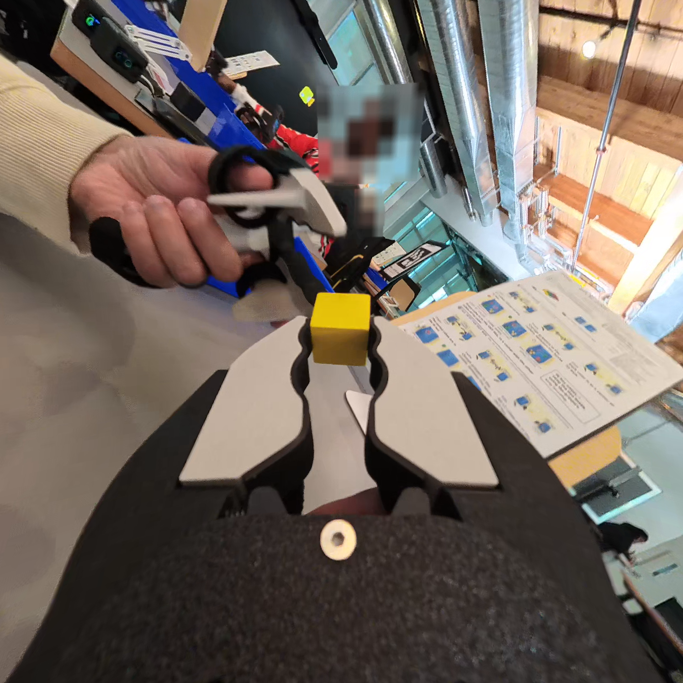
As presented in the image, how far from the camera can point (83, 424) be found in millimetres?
190

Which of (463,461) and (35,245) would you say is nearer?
(463,461)

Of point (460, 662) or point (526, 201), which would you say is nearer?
point (460, 662)

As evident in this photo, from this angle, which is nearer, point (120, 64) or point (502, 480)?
point (502, 480)

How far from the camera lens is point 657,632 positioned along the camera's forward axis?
284.5 cm

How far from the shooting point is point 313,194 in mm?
139

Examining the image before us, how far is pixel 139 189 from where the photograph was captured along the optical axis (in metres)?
0.193

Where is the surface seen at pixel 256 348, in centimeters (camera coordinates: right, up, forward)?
(-3.1, -0.2, 10.4)

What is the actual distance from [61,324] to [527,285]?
69.3 cm

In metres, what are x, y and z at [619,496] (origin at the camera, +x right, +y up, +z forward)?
(1.271, -0.709, 1.311)

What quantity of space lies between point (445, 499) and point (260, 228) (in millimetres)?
194

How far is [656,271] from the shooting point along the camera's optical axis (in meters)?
2.996

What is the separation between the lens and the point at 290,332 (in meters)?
0.112

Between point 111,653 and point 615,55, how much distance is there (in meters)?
4.148

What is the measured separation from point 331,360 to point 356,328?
0.024 meters

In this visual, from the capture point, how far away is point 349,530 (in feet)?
0.167

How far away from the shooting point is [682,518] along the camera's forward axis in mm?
4316
